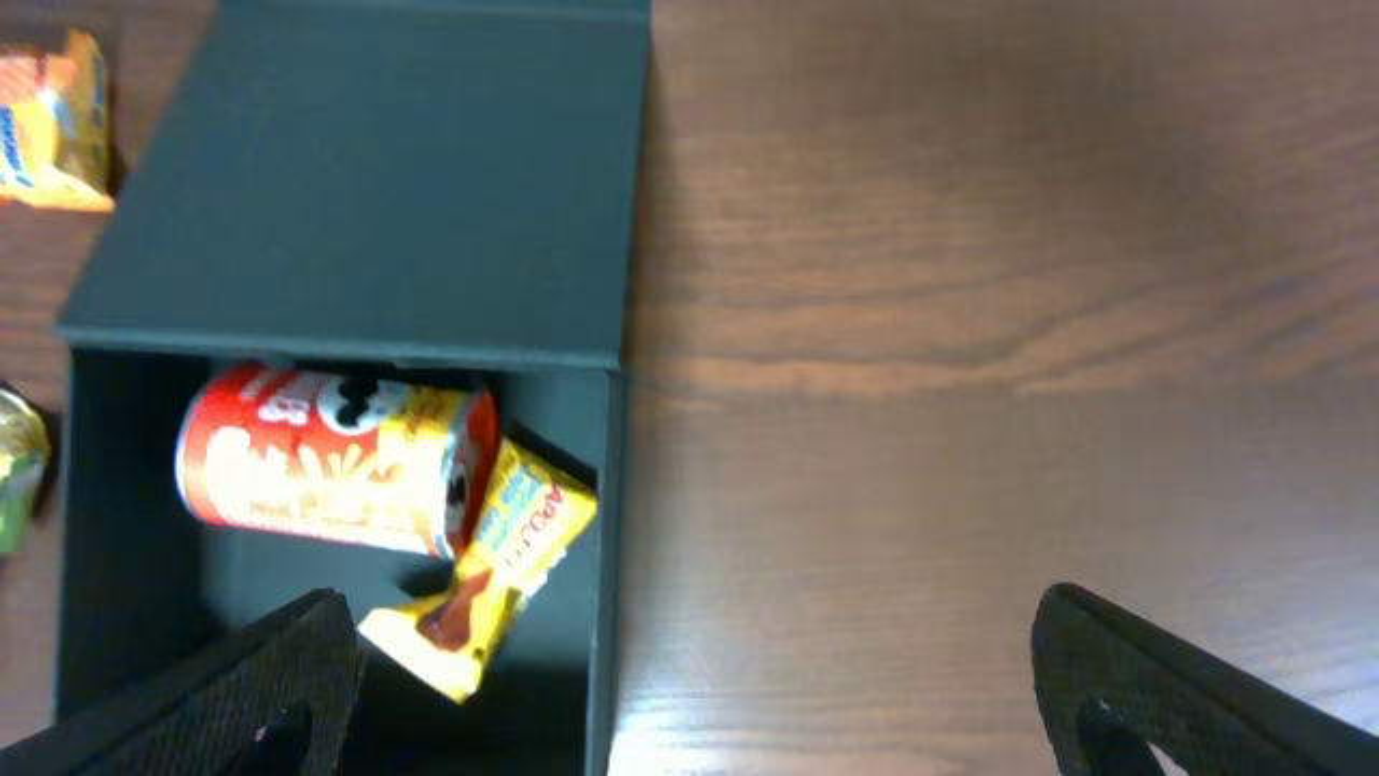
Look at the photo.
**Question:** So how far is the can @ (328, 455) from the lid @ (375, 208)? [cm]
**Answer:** Approximately 9.8 centimetres

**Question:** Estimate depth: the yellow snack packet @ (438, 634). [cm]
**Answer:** Approximately 29.8 centimetres

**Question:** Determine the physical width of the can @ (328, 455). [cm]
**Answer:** Approximately 6.3 centimetres

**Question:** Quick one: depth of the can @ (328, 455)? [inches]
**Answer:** Approximately 10.1 inches

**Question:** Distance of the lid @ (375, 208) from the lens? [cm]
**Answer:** Approximately 27.3 centimetres

